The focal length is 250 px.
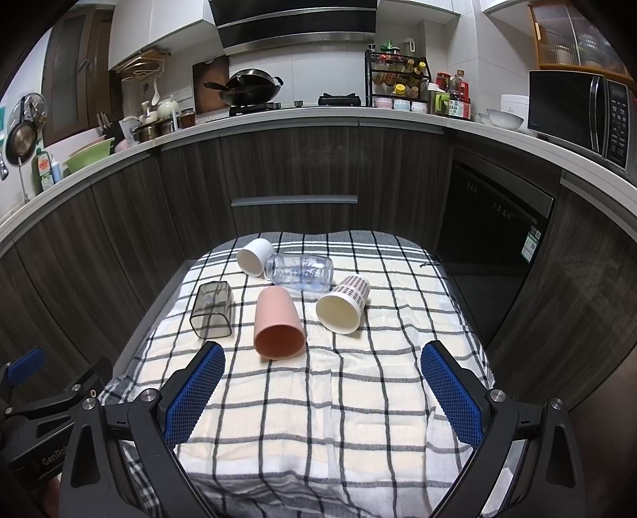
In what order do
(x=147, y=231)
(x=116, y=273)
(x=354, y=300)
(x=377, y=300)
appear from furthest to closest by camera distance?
(x=147, y=231), (x=116, y=273), (x=377, y=300), (x=354, y=300)

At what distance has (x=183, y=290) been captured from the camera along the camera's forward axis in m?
0.481

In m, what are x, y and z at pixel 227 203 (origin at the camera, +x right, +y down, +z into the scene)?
(-0.455, -0.340, 1.083)

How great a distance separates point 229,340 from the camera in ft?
1.237

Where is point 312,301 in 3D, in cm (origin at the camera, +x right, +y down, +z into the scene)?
(-1.8, 5.1, 45.2)

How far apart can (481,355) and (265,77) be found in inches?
51.94

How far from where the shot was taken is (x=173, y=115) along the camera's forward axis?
3.599 ft

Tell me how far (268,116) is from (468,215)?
2.813 ft

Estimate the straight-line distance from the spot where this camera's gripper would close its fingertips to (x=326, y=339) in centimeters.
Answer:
26.1

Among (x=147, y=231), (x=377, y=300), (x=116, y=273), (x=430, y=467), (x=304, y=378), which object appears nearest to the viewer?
(x=430, y=467)

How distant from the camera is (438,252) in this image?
3.608ft

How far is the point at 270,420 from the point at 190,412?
24.0 cm

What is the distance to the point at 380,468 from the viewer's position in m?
0.212

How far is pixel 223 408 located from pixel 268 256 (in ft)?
1.040

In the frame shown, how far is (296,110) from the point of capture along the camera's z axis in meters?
0.797

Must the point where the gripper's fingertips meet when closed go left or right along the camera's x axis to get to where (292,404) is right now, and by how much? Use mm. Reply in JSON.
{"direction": "left", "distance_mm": 40}

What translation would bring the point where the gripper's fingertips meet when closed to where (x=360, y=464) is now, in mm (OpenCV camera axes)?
(43, 185, 90)

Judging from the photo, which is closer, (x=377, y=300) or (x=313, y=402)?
(x=313, y=402)

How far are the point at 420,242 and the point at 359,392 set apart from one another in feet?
3.245

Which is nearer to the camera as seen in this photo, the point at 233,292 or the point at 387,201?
the point at 233,292

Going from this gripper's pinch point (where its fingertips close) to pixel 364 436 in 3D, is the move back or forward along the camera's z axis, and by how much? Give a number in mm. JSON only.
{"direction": "forward", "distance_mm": 121}

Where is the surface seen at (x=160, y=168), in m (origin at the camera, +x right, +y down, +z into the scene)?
(-0.820, -0.533, 0.962)

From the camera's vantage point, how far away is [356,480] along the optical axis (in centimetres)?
20.3

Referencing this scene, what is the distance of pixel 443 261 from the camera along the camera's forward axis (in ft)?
3.452

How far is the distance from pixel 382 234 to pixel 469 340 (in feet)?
1.264

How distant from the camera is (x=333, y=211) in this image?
108.1 cm

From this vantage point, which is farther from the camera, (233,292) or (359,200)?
(359,200)
